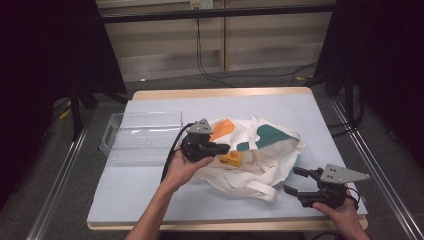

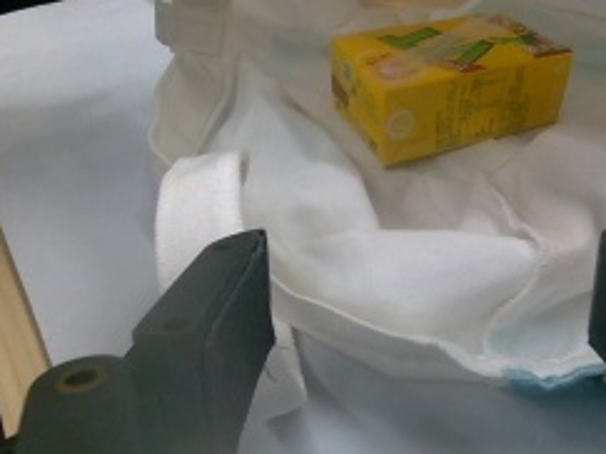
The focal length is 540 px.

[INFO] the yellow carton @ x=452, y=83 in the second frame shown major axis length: 11.7 centimeters.
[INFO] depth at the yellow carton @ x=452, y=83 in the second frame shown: 24.0 centimeters.
